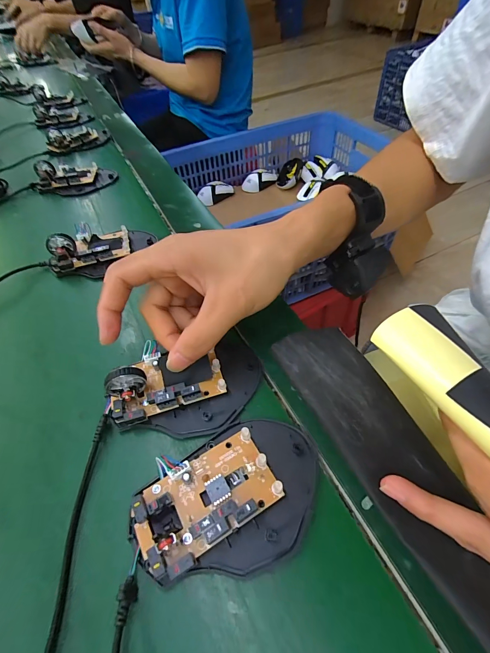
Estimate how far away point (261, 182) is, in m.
0.932
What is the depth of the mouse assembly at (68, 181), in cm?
43.2
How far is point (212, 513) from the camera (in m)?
0.166
